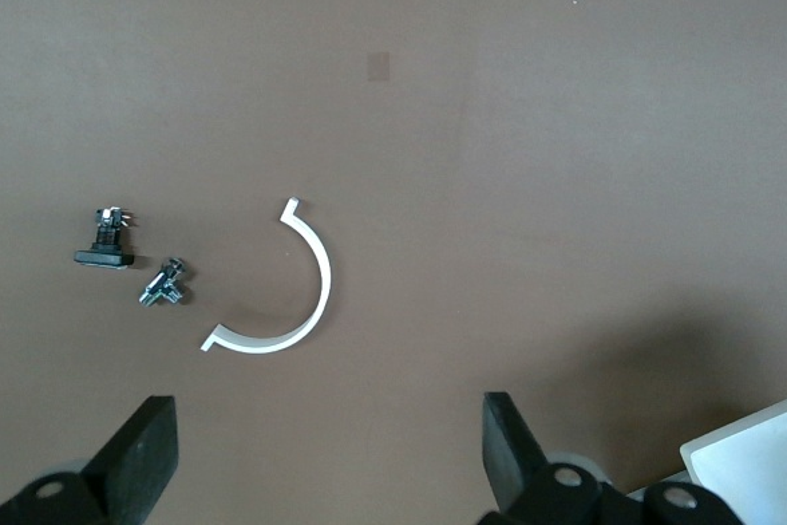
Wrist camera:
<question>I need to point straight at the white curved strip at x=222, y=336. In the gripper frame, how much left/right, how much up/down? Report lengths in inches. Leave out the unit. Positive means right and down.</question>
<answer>(-5.8, 4.4)</answer>
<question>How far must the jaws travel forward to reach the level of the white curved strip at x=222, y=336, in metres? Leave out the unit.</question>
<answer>0.396</answer>
